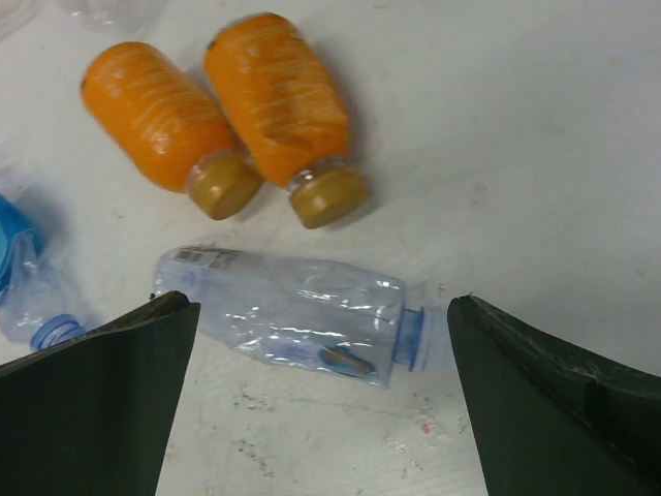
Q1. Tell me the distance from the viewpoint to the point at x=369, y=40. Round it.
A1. about 28 centimetres

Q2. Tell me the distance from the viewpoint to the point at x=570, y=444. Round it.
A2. about 8 centimetres

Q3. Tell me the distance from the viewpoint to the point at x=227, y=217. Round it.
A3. about 29 centimetres

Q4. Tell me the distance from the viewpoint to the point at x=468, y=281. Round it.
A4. about 24 centimetres

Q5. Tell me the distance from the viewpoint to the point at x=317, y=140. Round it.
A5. about 24 centimetres

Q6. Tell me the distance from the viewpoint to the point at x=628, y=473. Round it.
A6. about 6 centimetres

